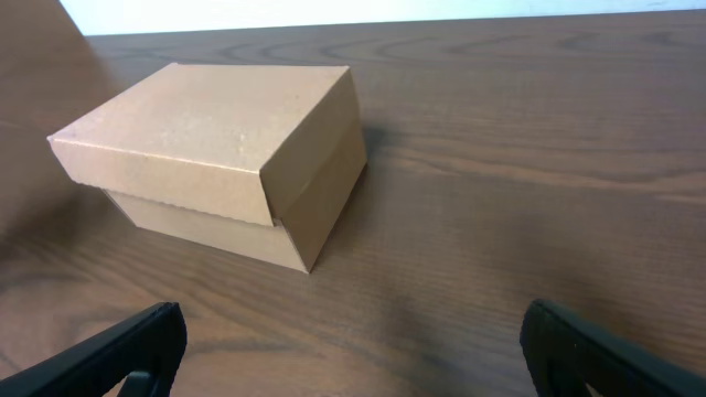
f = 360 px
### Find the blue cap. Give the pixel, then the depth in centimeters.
I don't see the blue cap anywhere in the frame.

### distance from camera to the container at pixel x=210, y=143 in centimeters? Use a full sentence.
The camera sees the container at pixel x=210, y=143 at a depth of 22.3 cm.

